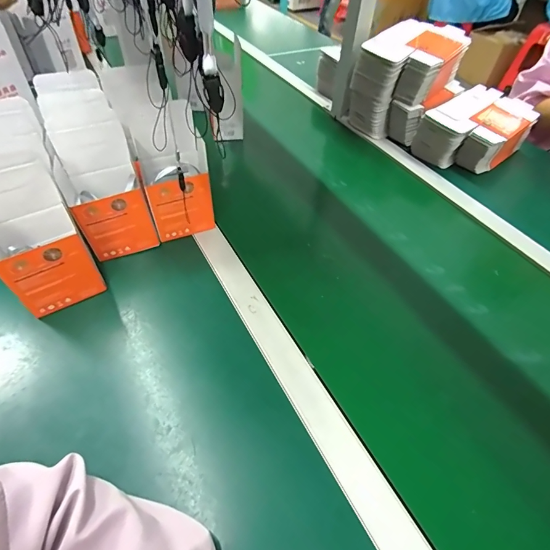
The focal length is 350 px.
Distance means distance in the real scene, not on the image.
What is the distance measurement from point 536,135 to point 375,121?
0.459 metres

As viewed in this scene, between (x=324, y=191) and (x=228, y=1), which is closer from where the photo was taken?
(x=324, y=191)

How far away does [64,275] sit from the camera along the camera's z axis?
416mm

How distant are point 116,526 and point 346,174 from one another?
2.663 ft

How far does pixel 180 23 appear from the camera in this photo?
0.675 ft

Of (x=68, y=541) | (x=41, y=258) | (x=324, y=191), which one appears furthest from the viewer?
(x=324, y=191)

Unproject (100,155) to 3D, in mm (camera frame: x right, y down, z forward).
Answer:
(-225, -155, 450)

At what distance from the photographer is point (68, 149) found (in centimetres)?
43.3

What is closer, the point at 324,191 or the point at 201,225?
the point at 201,225

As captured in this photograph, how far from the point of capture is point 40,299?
416mm

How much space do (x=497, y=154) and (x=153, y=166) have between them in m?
0.651

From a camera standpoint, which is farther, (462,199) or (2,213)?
(462,199)

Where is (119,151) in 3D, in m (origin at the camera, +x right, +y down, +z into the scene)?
(-0.202, -0.160, 0.453)

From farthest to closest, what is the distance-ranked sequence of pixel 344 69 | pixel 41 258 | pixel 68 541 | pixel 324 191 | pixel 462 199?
1. pixel 324 191
2. pixel 344 69
3. pixel 462 199
4. pixel 41 258
5. pixel 68 541

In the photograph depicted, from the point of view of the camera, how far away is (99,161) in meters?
0.456

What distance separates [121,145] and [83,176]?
0.069 m

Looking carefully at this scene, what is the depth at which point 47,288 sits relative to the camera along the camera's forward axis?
413 mm

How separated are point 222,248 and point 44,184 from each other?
23.7 cm

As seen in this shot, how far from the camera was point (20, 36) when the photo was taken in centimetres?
79.7

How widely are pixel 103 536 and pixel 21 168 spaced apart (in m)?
0.357

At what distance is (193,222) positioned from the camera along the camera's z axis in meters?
0.527

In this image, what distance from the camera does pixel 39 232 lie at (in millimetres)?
429

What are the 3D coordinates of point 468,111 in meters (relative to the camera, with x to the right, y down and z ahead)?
(0.386, -0.324, 0.694)
